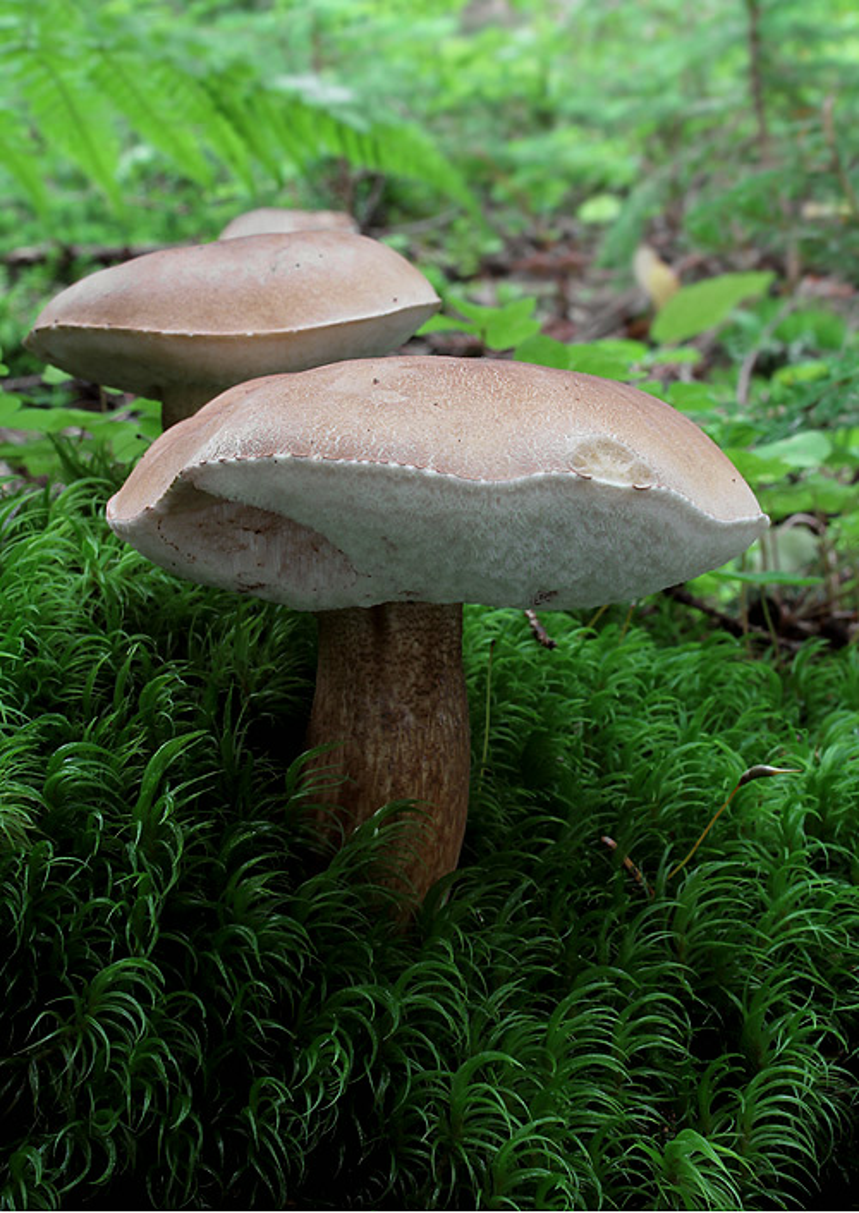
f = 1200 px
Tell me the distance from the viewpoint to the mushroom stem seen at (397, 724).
about 25.8 centimeters
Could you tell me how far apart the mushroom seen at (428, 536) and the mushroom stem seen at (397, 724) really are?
about 6.5 centimeters
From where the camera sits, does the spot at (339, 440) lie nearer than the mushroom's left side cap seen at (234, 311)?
yes
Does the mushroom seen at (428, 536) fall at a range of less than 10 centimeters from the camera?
no
